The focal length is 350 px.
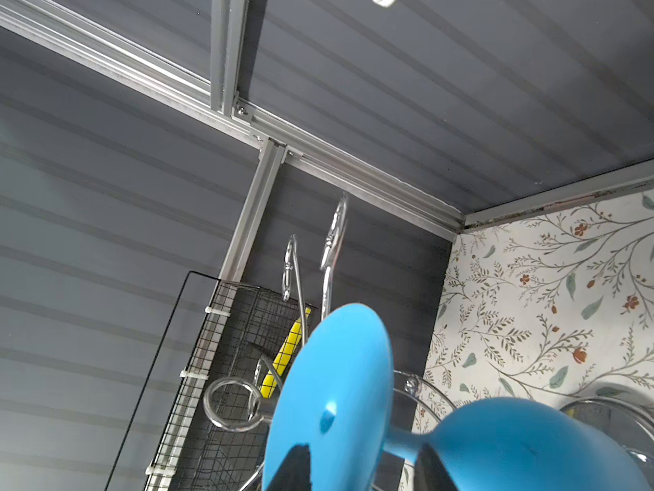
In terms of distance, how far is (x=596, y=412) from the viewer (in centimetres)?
32.0

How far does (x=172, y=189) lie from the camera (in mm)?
564

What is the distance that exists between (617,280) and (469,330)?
0.227 m

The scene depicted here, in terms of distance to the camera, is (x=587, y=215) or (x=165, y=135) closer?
(x=587, y=215)

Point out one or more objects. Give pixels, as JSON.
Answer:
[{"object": "blue wine glass", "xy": [529, 472]}]

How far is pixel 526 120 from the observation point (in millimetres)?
397

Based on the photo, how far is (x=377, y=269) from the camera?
2.145 feet

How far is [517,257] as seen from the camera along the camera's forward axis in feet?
1.619

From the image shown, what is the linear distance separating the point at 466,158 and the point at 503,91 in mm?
144

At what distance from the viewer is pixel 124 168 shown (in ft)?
1.798

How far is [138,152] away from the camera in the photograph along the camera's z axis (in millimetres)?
556

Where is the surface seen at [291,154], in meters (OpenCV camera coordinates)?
(-0.057, -0.143, 0.610)

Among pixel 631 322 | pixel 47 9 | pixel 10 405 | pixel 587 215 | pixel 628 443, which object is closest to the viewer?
pixel 628 443

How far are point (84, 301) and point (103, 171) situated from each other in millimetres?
173

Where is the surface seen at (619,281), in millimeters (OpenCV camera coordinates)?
(315, 36, 345)

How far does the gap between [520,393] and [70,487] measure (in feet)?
1.968

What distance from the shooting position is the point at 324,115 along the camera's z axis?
53.7 cm

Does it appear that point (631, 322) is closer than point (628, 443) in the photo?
No
